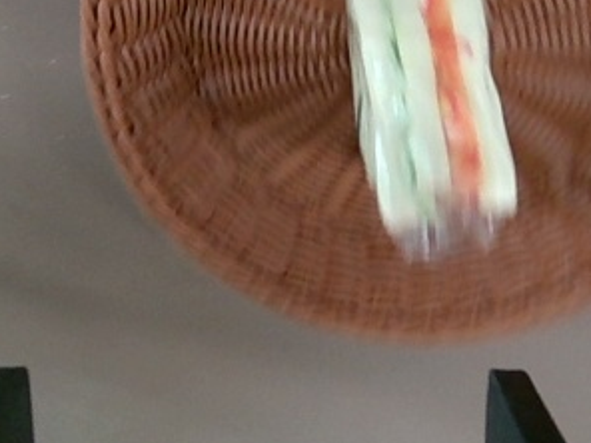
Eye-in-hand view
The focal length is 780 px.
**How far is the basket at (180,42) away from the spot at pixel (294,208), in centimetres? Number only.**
10.4

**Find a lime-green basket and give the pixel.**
not found

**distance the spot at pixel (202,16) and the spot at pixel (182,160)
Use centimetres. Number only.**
7.1

